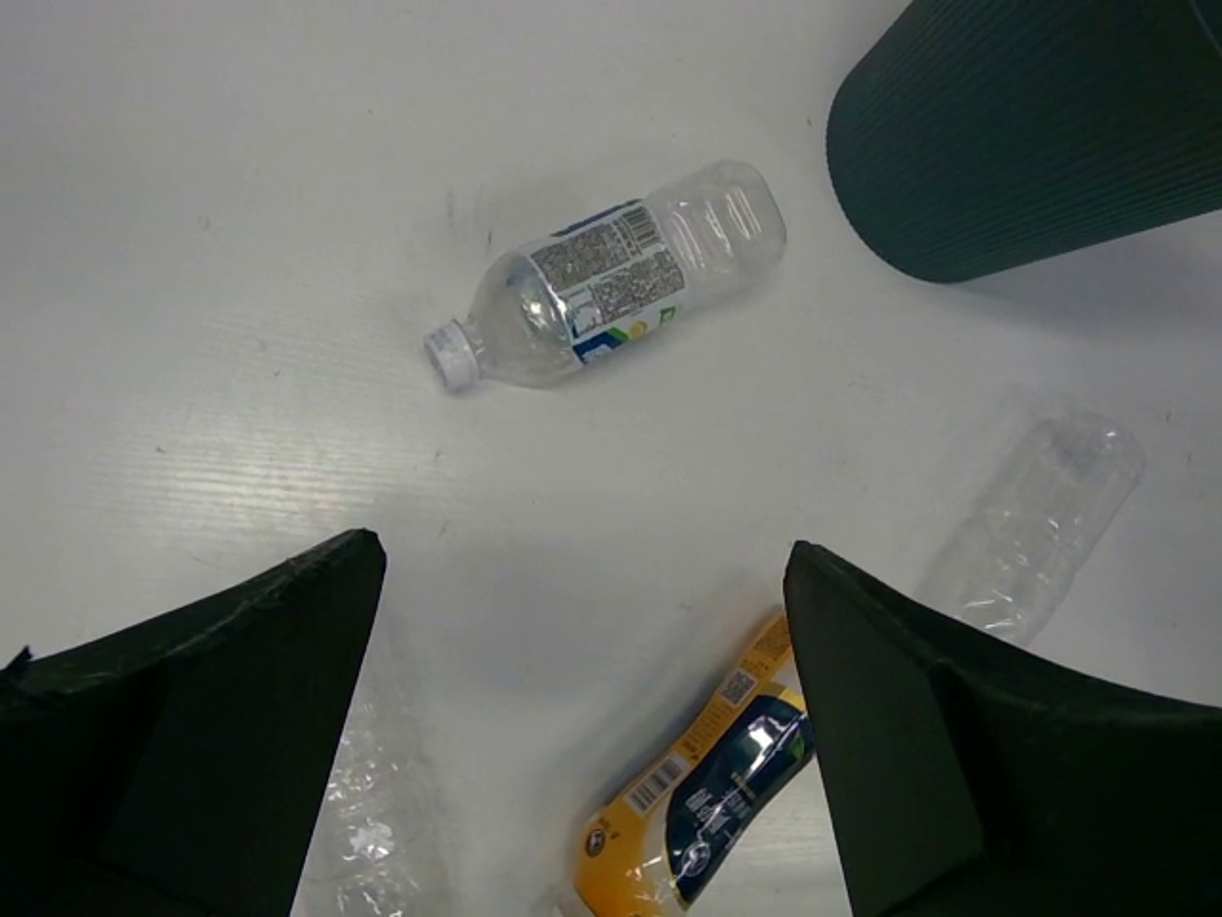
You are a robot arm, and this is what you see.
How wide is the bottle @ <575, 295>, so I know how far to open the claw?
Answer: Approximately 6.2 cm.
Measure longest side of the bottle @ <575, 295>.
Answer: Approximately 19.6 cm.
How far is the bottle @ <575, 295> from where the picture was taken?
Answer: Approximately 35.5 cm.
